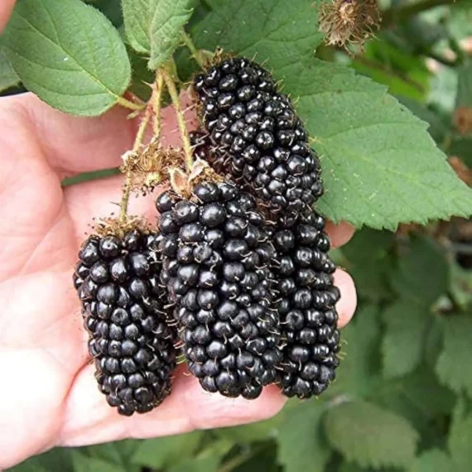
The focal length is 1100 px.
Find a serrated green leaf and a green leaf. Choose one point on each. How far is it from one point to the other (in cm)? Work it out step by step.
Serrated green leaf: pixel (370, 435), depth ≈ 40.6 cm
Green leaf: pixel (373, 151), depth ≈ 32.3 cm
Gap in the image plane ≈ 9.8 cm
Depth gap = 40.6 - 32.3 = 8.3 cm
Total distance = sqrt(gap in the image plane^2 + depth gap^2) = sqrt(9.8^2 + 8.3^2) = 12.8 cm
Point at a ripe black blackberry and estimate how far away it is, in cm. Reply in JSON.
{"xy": [222, 286], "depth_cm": 27.8}
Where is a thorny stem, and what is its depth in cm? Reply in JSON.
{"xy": [128, 171], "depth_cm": 29.4}
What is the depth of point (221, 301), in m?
0.28
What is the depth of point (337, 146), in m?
0.32
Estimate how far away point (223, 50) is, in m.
0.31
